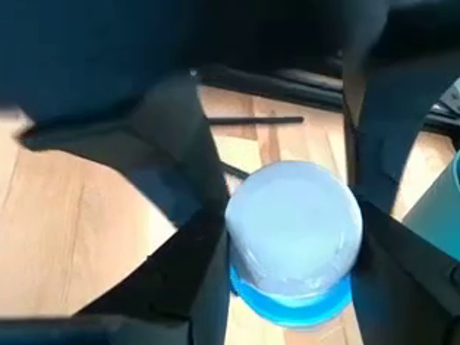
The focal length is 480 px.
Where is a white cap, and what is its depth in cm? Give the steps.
Location: (293, 209)
Edges: (293, 162), (293, 303)
Apparent size = 303 - 162 = 141 px
Actual size ≈ 2.6 cm
Depth = focal length · actual size / apparent size = 480 · 2.6 / 141 = 8.9 cm
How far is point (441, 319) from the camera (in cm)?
6.2
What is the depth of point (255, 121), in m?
0.437
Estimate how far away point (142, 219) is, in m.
0.335
